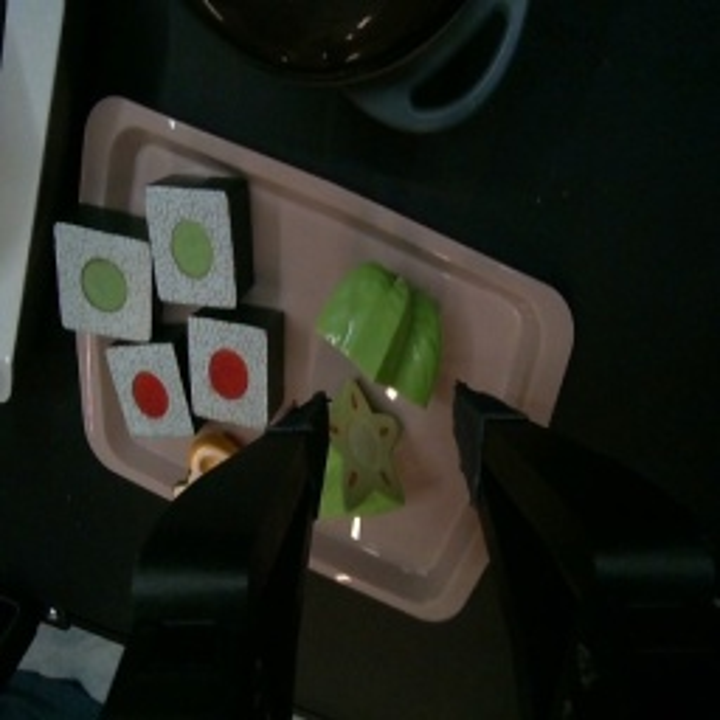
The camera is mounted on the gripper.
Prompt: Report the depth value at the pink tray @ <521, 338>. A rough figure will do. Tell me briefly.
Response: From the viewpoint of this photo, the pink tray @ <521, 338> is 196 millimetres away.

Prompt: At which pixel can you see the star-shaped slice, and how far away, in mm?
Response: <369, 457>, 197 millimetres

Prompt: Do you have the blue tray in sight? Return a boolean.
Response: false

